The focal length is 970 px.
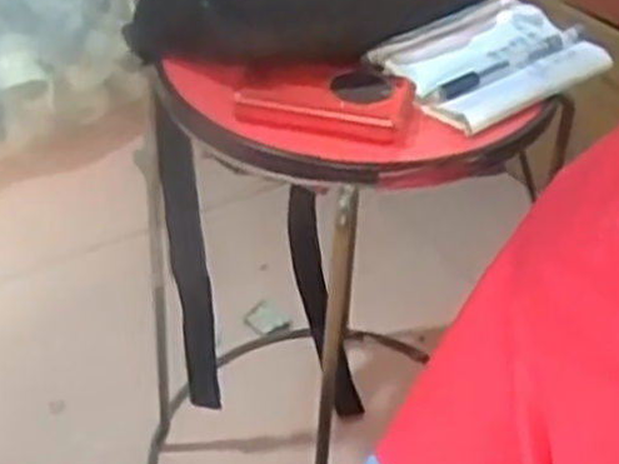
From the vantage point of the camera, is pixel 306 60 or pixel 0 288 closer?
pixel 306 60

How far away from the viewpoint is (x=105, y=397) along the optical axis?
129.3cm

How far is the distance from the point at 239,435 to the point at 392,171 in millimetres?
513

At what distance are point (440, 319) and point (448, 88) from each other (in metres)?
0.73

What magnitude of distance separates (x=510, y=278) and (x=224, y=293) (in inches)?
32.82

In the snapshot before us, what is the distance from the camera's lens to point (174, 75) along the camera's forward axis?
67.7 centimetres

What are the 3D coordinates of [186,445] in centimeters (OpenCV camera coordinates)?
(-12.5, 21.9, 101.7)

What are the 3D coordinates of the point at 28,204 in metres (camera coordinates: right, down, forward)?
(-0.355, -0.035, 1.256)

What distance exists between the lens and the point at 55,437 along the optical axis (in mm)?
1272

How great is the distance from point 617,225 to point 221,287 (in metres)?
0.91

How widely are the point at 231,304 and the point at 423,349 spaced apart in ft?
0.79

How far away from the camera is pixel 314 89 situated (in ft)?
2.07

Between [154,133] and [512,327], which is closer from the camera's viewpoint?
[512,327]

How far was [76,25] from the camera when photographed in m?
1.50

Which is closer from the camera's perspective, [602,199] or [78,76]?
[602,199]

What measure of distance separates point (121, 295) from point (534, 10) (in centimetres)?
75.9

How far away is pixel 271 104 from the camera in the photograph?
0.62m

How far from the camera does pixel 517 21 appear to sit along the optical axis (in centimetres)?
69.7

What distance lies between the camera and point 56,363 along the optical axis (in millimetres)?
1275

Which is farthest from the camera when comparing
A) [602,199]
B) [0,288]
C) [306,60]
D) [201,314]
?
[0,288]

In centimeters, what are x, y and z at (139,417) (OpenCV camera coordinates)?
(-22.3, 24.3, 131.0)

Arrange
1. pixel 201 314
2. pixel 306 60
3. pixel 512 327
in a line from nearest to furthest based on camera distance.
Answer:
pixel 512 327
pixel 306 60
pixel 201 314

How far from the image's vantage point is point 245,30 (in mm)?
666
